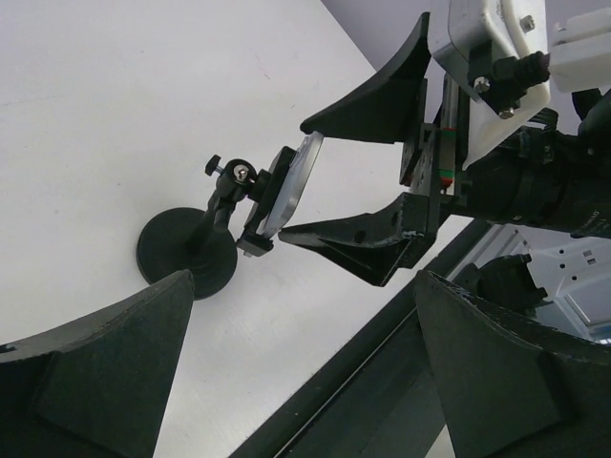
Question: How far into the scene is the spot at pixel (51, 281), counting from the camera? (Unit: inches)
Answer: The camera is 14.1 in from the spot at pixel (51, 281).

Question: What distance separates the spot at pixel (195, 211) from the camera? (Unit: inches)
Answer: Maybe 17.9 in.

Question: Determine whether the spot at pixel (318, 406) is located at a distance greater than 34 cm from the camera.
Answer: Yes.

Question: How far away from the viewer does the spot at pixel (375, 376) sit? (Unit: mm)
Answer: It's about 480 mm away.

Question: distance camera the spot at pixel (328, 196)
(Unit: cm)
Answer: It's roughly 57.9 cm from the lens.

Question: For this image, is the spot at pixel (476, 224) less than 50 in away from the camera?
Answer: Yes.

